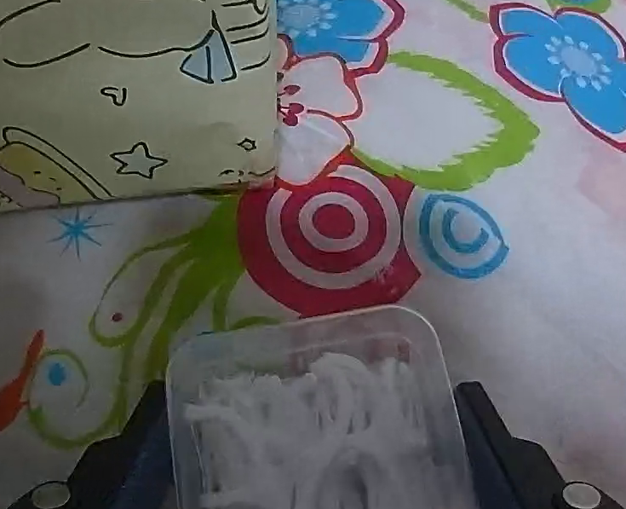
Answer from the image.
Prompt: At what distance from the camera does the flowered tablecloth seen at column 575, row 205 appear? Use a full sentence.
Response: Looking through the camera, the flowered tablecloth seen at column 575, row 205 is about 149mm away.

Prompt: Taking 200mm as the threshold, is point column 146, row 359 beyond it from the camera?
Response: no

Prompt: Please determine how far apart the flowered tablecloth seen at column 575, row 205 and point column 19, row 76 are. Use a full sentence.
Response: The 3D distance between the flowered tablecloth seen at column 575, row 205 and point column 19, row 76 comes to 156mm.

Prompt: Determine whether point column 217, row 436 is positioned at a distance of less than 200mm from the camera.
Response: yes

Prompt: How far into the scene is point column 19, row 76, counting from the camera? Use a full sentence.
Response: The depth of point column 19, row 76 is 94mm.

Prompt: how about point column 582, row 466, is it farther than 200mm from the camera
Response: no

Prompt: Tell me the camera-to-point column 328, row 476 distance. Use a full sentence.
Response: From the viewpoint of this photo, point column 328, row 476 is 100mm away.

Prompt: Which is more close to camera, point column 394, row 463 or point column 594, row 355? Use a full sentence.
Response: Comparing how far point column 394, row 463 and point column 594, row 355 are from the camera, the nearer is point column 394, row 463.

